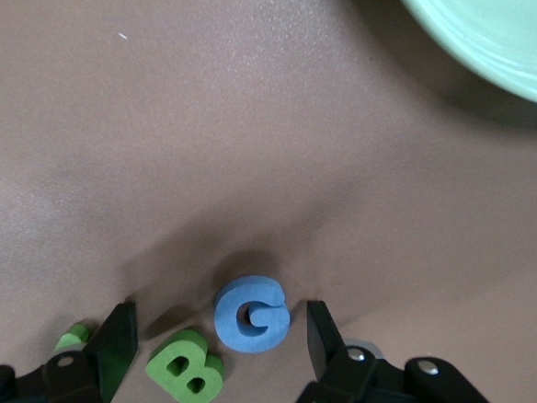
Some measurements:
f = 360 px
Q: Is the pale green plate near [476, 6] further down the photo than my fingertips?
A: no
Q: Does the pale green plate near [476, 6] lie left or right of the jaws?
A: right
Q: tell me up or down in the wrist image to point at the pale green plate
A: up
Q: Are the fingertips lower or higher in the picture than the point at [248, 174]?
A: lower
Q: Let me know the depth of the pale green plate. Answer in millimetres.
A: 130 millimetres
